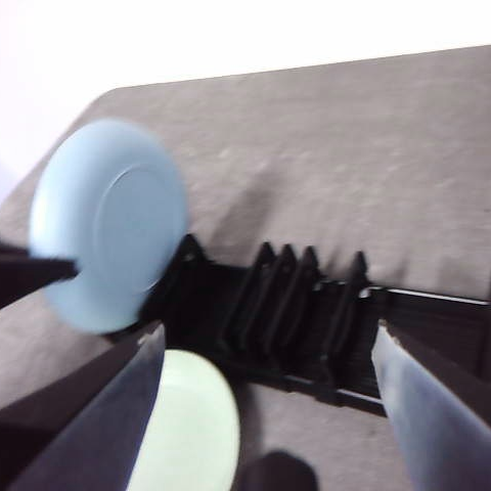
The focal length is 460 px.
The distance separating the blue plate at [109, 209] from the fingertips is 11.9 inches.
